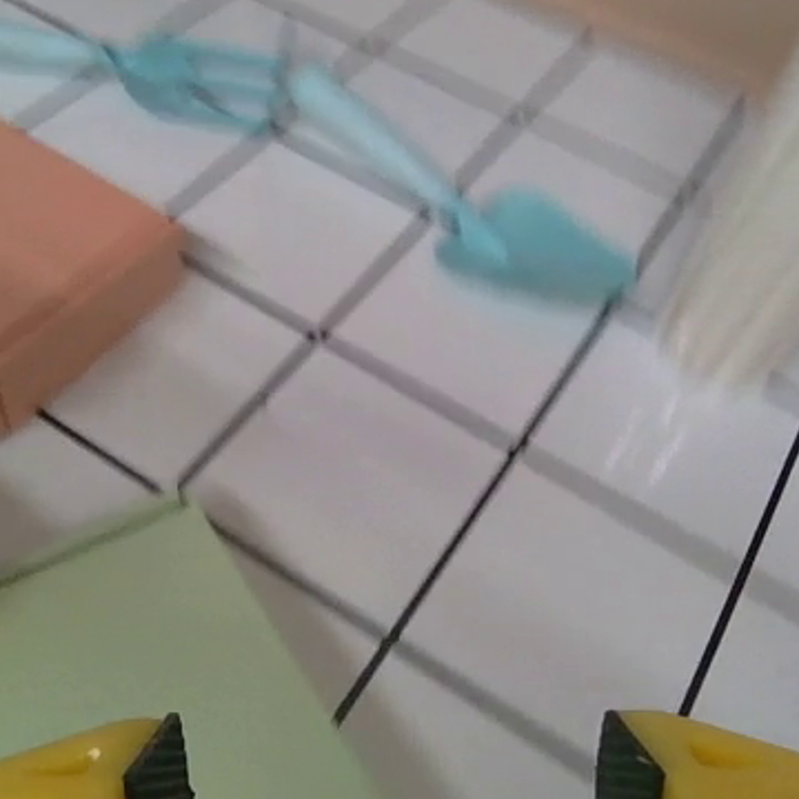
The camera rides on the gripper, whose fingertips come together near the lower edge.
Operator: What's the approach distance from the fingertips to the pale green paper box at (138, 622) in mm? Answer in JSON.
Robot: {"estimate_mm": 142}
Operator: Is the gripper to the left of the pale green paper box in the image? Answer in JSON.
Robot: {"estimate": false}
